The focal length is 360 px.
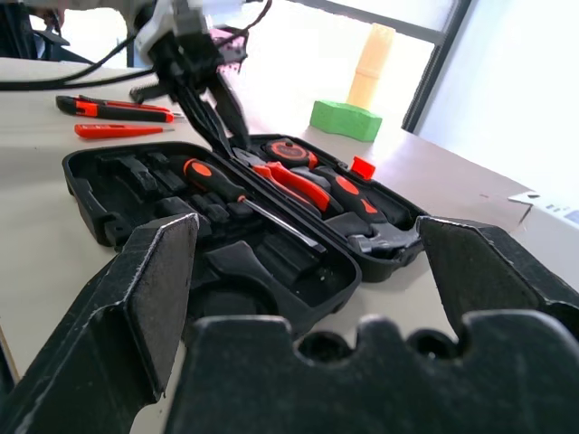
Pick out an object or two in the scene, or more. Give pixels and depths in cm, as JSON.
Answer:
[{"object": "orange tape measure", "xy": [288, 151], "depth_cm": 43.4}]

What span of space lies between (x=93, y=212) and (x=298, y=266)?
0.149 metres

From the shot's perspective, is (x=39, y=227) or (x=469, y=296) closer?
(x=469, y=296)

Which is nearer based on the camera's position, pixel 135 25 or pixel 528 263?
pixel 528 263

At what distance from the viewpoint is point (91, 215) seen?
0.795ft

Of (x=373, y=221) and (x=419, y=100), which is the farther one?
(x=419, y=100)

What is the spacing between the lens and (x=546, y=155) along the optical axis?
76.9cm

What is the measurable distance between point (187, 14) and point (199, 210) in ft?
0.507

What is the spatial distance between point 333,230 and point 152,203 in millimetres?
153

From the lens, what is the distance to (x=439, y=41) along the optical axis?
33.89 inches

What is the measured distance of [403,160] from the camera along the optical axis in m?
0.611

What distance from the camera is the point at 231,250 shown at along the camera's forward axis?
0.842ft

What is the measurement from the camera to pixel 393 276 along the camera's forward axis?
31.7 cm

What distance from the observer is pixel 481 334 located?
0.167ft

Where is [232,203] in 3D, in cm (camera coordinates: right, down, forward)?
(-4.4, -0.7, 30.5)

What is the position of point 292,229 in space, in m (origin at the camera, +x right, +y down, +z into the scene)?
(0.007, 0.014, 0.293)

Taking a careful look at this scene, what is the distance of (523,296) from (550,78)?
91.6 centimetres

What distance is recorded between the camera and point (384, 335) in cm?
5.1
